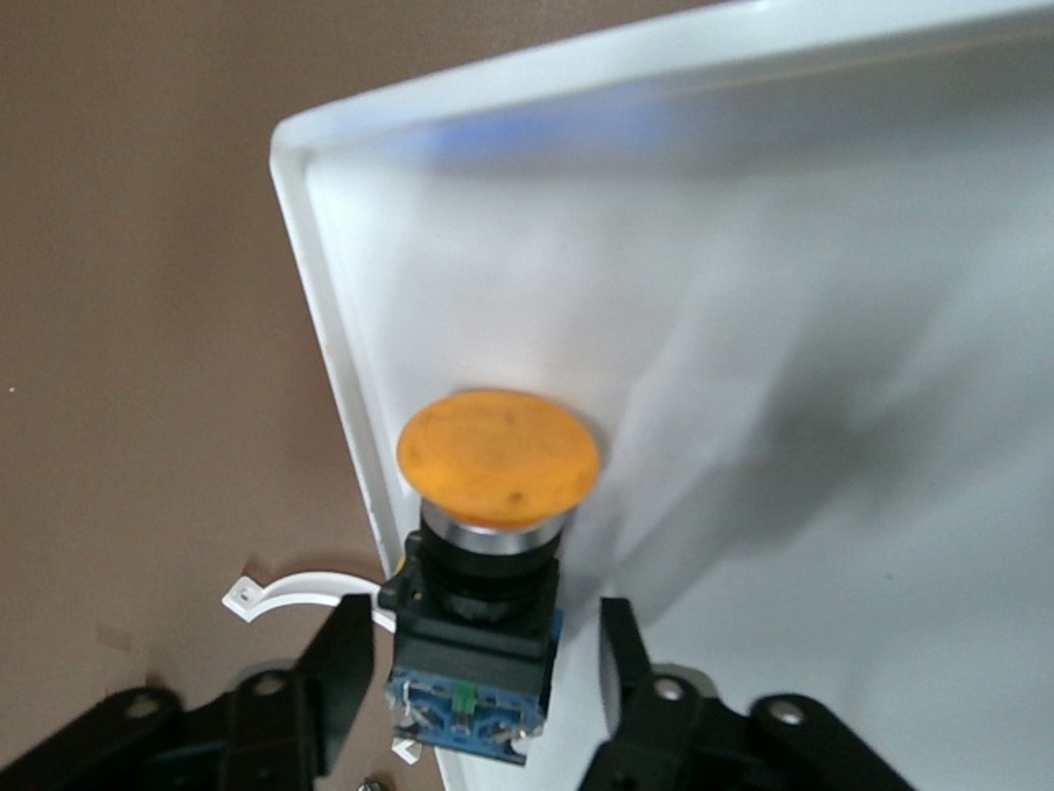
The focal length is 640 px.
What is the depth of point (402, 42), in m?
0.30
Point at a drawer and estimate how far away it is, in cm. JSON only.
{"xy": [741, 330], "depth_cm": 12.3}
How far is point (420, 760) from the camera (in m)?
0.51
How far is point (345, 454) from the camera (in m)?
0.41
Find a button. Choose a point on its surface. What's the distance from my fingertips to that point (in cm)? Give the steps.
Where the fingertips would meet: at (489, 630), depth ≈ 16.4 cm
Button: at (493, 452), depth ≈ 12.9 cm
Forward = object depth − fingertip depth = 12.9 − 16.4 = -3.5 cm
Right of the fingertips ≈ 0.3 cm
Down from the fingertips ≈ -4.9 cm
Straight-line distance = √(forward² + right² + down²) = √((-3.5)² + 0.3² + (-4.9)²) = 6.0 cm
